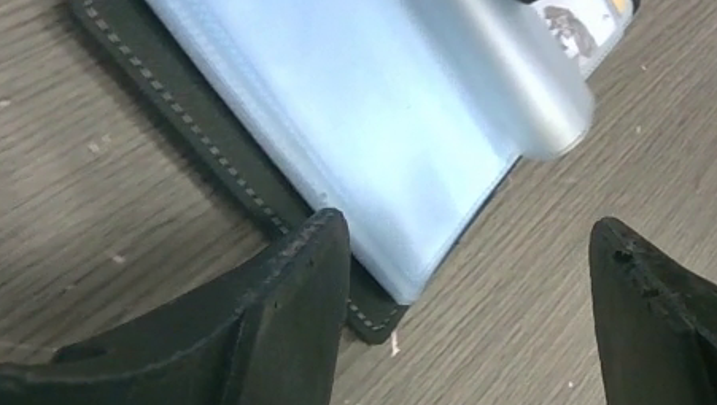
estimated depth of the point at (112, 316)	5.8 in
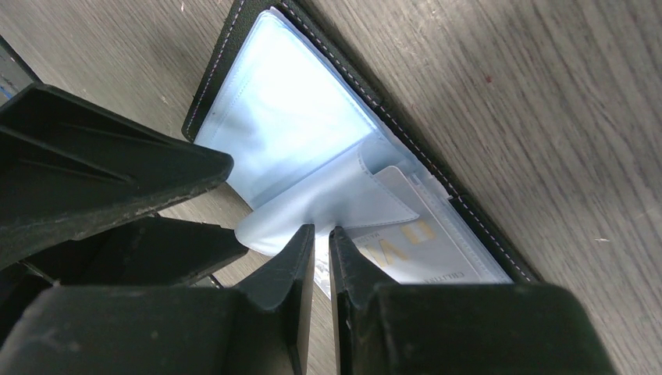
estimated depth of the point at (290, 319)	2.8 in
